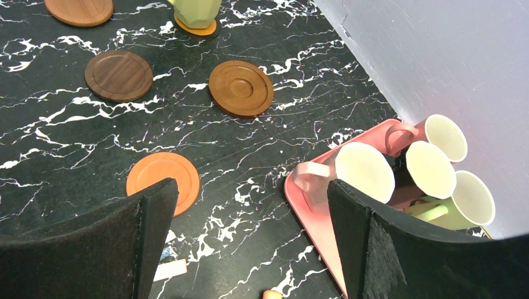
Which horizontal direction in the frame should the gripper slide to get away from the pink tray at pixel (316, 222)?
left
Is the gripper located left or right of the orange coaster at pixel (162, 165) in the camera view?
right
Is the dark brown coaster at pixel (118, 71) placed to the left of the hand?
Yes.
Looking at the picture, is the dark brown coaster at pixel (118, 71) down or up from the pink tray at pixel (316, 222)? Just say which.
up
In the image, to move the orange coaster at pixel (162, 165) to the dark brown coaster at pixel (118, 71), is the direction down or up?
up
